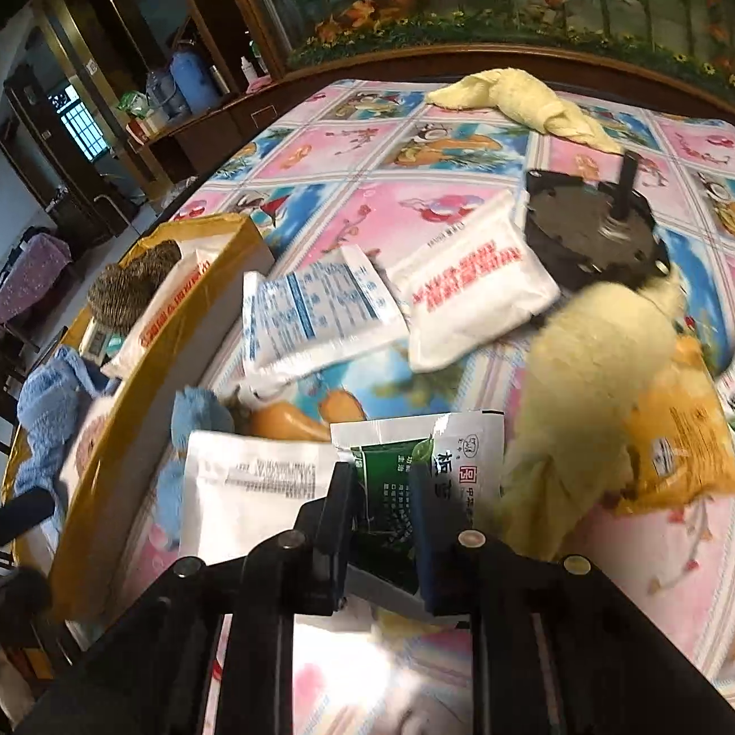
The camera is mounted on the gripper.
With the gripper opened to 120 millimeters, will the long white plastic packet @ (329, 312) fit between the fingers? Yes
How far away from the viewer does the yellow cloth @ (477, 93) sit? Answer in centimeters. I'd say 28.0 centimeters.
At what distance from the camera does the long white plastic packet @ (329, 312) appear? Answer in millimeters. 168 millimeters.
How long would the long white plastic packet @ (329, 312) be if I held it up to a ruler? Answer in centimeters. around 7.9 centimeters
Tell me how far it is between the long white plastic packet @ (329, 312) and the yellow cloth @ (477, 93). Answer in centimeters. Roughly 34.1 centimeters.
